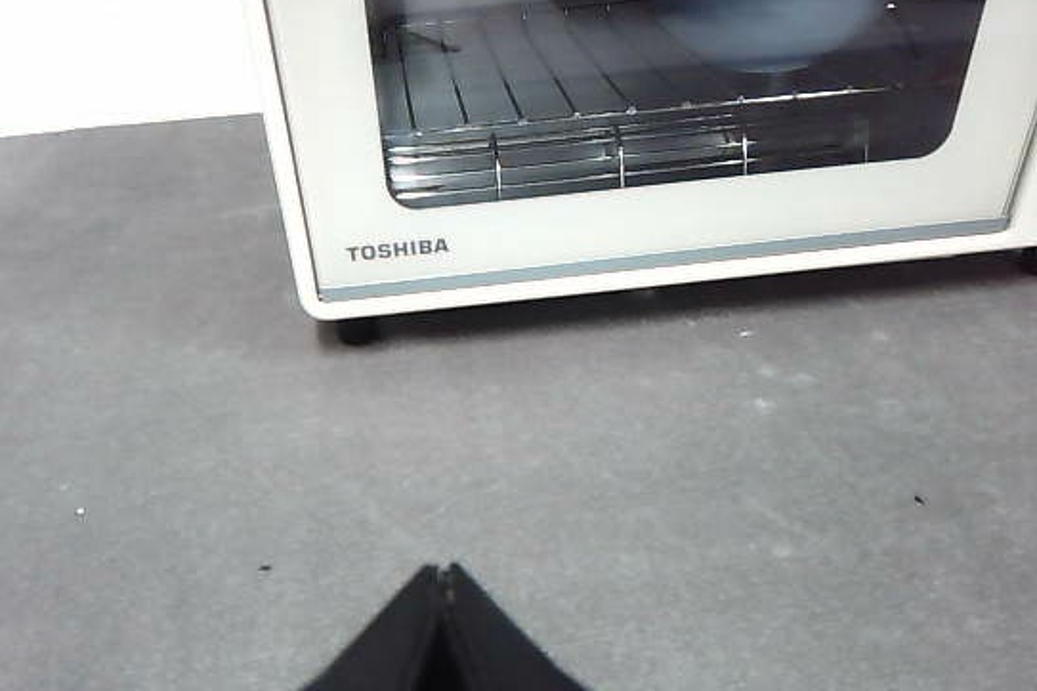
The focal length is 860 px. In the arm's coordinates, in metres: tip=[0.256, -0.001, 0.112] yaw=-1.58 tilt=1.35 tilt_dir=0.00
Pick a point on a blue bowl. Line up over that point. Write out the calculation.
Blue bowl: at (762, 12)
Where the gripper would land: below the image
Gap right in the image ≈ 0.120 m
Gap up in the image ≈ 0.243 m
Image right, in the arm's axes = (cos(yaw), sin(yaw)) = (cos(-1.58), sin(-1.58)) = (-0.009, -1.000)
Image up, in the arm's axes = (-sin(yaw), cos(yaw)) = (1.000, -0.009)
Move = gap right × image right + gap up × image up = 0.120 × (-0.009, -1.000) + 0.243 × (1.000, -0.009) = (0.242, -0.122) m
New position = tip + move = (0.256, -0.001) + (0.242, -0.122) = (0.498, -0.123) m
Distance to move = √(0.242² + (-0.122)²) = 0.271 m
Lined up already (within 0.02 m)? 0.271 ≥ 0.02, so no
